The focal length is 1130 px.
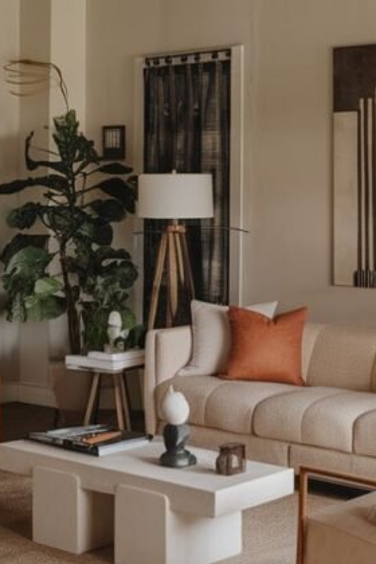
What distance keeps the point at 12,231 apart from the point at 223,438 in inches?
110

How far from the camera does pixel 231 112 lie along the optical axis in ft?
23.0

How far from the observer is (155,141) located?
7442 mm

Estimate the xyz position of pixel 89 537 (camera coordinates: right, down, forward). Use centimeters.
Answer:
(-39, 102, 465)

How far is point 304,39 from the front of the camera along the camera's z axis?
21.8 ft

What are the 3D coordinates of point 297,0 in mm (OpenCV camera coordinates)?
(656, -1688, 6663)

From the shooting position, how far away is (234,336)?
611cm

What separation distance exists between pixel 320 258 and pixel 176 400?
2.36 metres

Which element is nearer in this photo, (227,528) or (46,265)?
(227,528)

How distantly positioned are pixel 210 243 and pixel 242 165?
1.77ft

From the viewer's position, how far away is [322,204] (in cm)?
662

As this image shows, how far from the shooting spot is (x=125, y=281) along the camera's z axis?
22.9ft

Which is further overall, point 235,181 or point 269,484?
point 235,181

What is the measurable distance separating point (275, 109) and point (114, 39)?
4.75 ft

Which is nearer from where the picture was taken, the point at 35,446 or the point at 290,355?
the point at 35,446

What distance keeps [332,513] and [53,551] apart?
1499 mm

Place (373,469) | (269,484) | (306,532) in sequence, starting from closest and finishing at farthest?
(306,532) < (269,484) < (373,469)

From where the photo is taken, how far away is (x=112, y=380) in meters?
7.13

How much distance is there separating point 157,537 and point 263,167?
313 cm

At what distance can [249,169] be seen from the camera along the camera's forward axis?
6978mm

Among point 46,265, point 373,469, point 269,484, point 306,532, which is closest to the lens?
point 306,532

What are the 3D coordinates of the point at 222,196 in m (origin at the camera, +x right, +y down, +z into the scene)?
(0.22, -0.54, 7.09)

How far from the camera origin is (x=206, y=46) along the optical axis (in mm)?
7134
